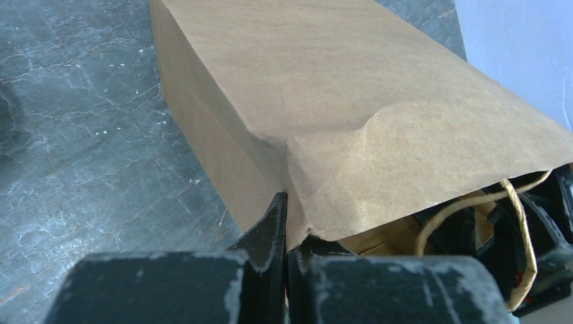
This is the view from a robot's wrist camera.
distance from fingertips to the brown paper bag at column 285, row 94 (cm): 6
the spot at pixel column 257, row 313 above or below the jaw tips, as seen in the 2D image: below
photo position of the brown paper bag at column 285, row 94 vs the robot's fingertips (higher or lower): higher
